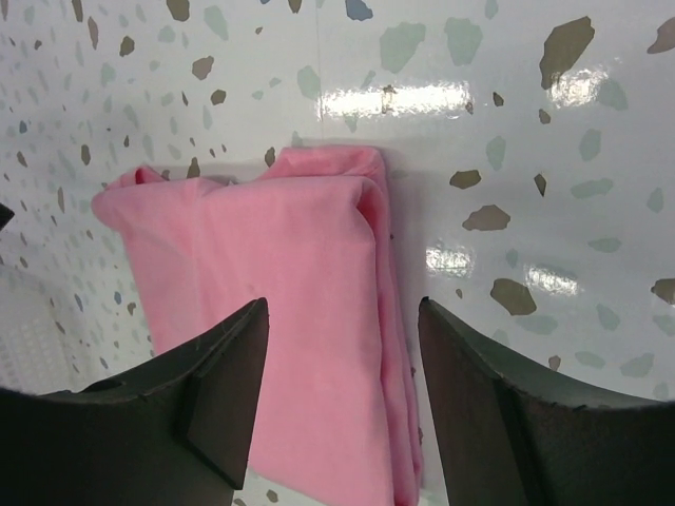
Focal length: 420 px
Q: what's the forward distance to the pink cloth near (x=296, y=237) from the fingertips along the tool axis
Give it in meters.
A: 0.058 m
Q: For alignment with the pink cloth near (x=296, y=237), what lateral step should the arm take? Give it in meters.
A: 0.023 m left
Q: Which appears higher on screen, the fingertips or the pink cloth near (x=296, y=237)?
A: the pink cloth near (x=296, y=237)
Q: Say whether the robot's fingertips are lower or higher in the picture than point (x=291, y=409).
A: higher
